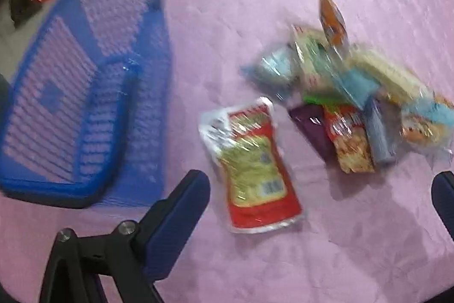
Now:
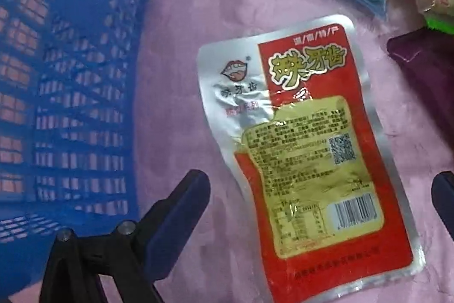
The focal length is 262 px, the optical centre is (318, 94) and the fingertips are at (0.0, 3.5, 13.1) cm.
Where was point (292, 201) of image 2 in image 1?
[242, 181]
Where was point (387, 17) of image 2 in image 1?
[292, 97]
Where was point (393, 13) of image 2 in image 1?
[295, 95]
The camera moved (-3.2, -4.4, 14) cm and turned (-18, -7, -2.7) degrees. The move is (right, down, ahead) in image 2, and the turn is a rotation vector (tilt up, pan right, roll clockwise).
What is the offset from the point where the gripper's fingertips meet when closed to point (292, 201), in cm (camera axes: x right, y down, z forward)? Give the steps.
In image 1: (242, 181)
Lens distortion: small
Without the rotation = (242, 181) rotated by (18, 7, 2.7) degrees = (277, 92)
Shift in y = 92 − 201 = -109 px
Pixels from centre = 92 − 94 = -2 px
Depth = (focal length × move down − pixels from centre × move ahead) ÷ shift = (262 × (-4.4) − (-2) × 14) ÷ (-109) = (-1152.8 − (-28)) ÷ (-109) = -1124.8 ÷ (-109) = 10.3 cm
Right of the camera ≈ -1.1 cm
Down from the camera ≈ 4.5 cm
From the fingertips = (right, down, depth) − fingertips = (-1.1, 4.5, 10.3) − (0.0, 3.5, 13.1) = (-1.1, 1.0, -2.8) cm
Between the fingers? maybe
